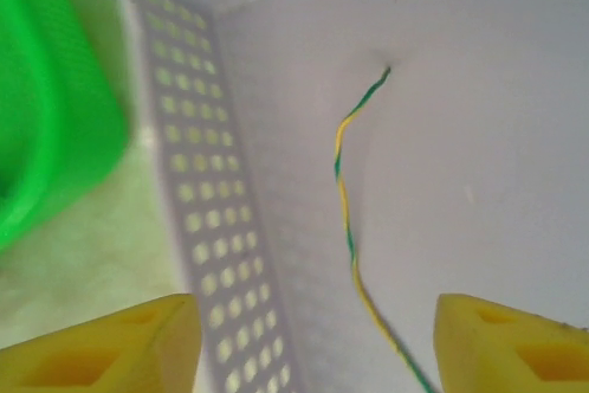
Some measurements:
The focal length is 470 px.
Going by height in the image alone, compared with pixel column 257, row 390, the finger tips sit higher.
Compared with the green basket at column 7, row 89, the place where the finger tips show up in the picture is lower.
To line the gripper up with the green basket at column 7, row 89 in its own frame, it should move 23 centimeters to the left and 4 centimeters down.
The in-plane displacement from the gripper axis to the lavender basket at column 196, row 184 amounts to 6 centimeters to the left and 5 centimeters down.
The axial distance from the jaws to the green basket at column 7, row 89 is 26 centimeters.
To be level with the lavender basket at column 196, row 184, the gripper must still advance 13 centimeters.
